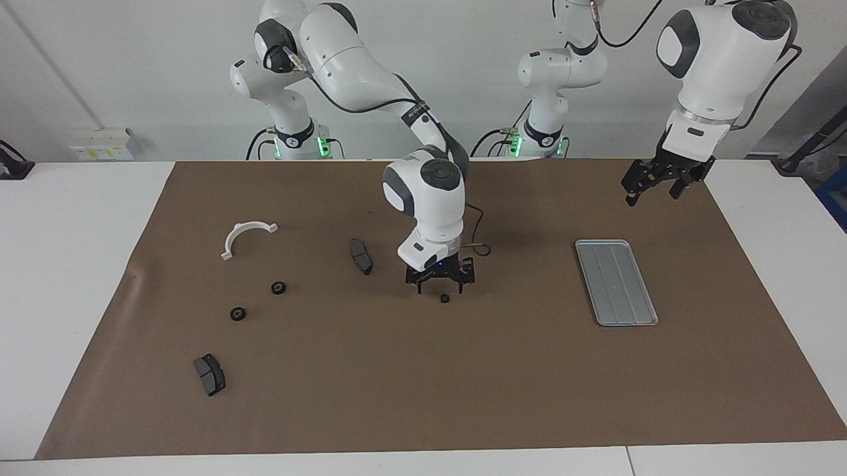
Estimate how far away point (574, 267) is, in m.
1.024
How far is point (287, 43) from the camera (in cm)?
77.8
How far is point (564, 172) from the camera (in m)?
1.219
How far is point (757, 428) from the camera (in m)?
0.822
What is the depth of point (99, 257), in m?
1.021
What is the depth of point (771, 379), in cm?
88.3
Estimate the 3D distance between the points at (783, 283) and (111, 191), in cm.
181.0
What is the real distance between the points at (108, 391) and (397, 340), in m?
0.597
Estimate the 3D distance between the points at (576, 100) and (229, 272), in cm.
161.0
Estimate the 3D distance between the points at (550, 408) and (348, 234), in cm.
63.4
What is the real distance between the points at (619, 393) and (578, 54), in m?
0.853
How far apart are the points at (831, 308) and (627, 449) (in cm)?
68.1
